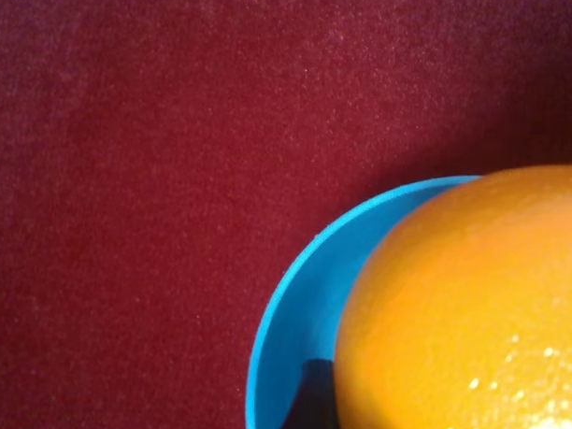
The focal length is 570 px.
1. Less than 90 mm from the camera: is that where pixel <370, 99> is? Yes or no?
no
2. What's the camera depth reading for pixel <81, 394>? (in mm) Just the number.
202
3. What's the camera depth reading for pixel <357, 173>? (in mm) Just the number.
210
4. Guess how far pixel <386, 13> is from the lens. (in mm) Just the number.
220
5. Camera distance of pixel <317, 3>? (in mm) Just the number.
222
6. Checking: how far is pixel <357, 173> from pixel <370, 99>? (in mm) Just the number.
29
